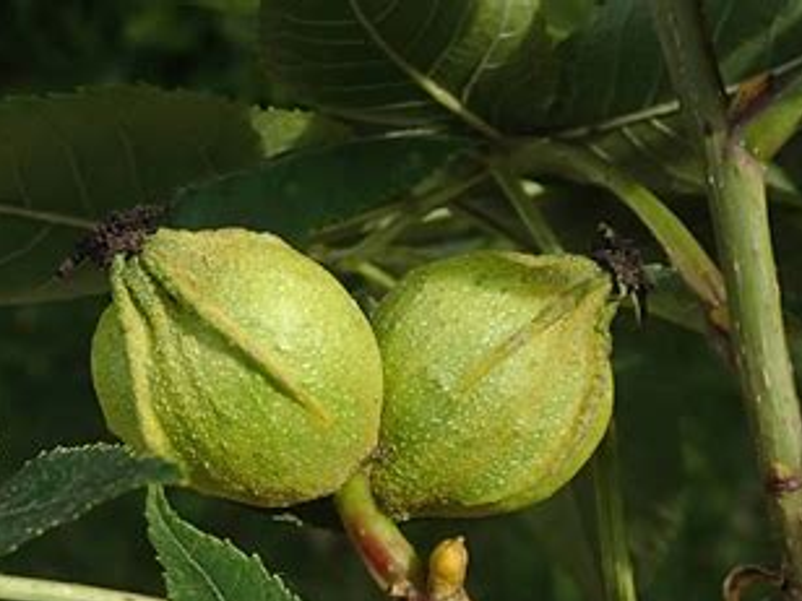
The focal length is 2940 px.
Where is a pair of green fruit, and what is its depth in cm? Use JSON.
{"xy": [358, 381], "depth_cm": 29.9}
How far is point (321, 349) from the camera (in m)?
0.29
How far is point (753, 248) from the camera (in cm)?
30.7
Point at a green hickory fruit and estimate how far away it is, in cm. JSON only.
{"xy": [238, 365], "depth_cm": 29.5}
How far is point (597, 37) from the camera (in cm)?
34.3
